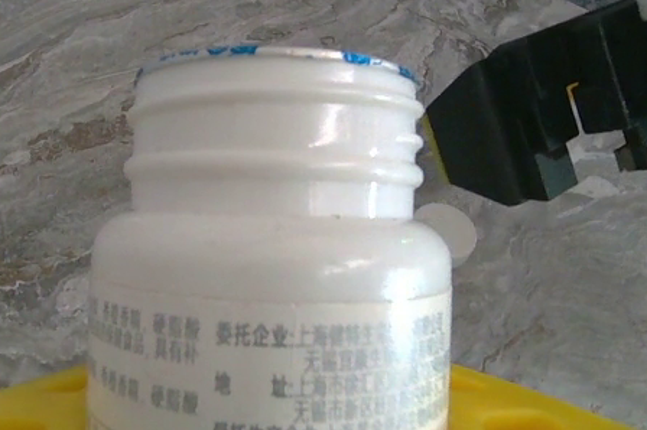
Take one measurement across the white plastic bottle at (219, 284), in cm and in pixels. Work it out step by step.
True size ≈ 4.1 cm
Opposite edges: (91, 284), (449, 284)
Size in pixels = 449 - 91 = 358 px
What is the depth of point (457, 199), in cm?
38.6
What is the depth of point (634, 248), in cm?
37.1
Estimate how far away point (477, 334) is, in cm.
32.3
